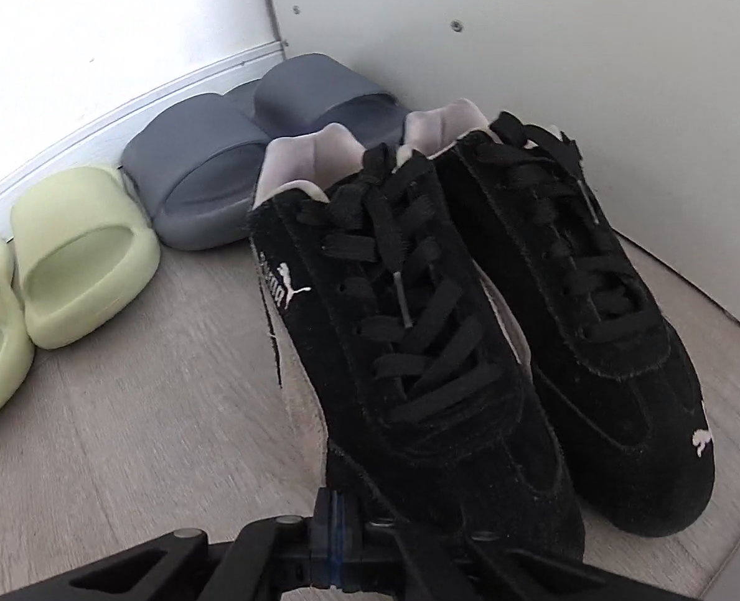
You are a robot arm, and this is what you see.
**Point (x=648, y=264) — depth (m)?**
~0.30 m

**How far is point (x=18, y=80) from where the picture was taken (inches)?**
~14 in

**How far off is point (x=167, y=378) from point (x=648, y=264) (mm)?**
~344 mm

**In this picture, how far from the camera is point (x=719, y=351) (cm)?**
~24 cm

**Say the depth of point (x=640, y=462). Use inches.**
~6 in

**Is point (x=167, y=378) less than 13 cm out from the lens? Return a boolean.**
false

